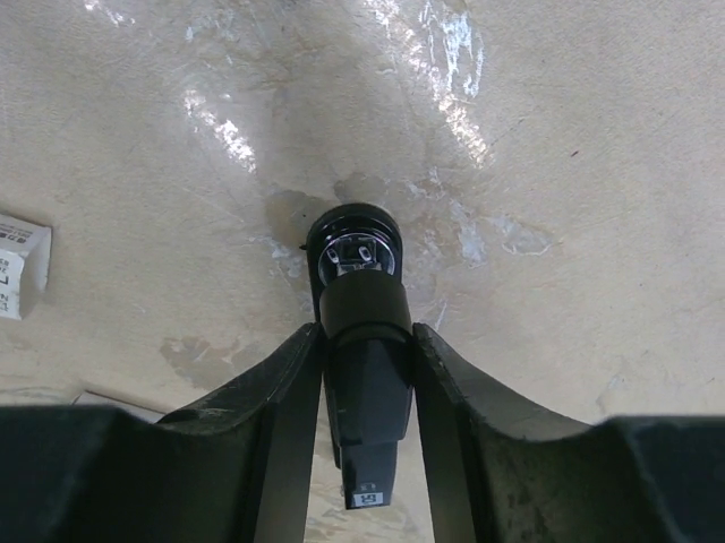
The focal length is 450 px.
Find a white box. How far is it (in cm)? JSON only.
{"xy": [24, 240], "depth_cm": 14.6}
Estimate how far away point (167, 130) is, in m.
0.142
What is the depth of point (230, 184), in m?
0.155
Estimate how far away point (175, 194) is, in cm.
15.4
